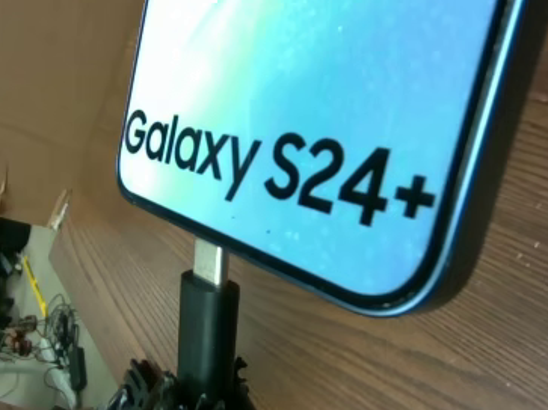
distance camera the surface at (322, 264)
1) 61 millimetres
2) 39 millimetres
1) 61 millimetres
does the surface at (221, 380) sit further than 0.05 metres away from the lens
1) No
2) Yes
2) Yes
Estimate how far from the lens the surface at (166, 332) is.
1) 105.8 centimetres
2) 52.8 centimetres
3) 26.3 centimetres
2) 52.8 centimetres
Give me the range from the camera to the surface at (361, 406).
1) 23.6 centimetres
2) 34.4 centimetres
2) 34.4 centimetres
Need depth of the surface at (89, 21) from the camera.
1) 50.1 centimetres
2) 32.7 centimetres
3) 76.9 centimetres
3) 76.9 centimetres
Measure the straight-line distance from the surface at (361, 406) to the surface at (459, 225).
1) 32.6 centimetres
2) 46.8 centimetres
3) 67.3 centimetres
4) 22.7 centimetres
1) 32.6 centimetres
